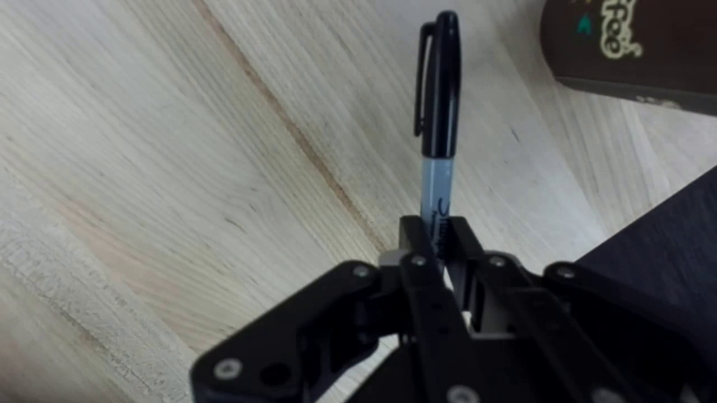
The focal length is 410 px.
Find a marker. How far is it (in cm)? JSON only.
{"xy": [437, 119], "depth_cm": 14.7}
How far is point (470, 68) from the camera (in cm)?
19.2
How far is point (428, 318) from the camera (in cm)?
9.3
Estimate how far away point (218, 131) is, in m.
0.186
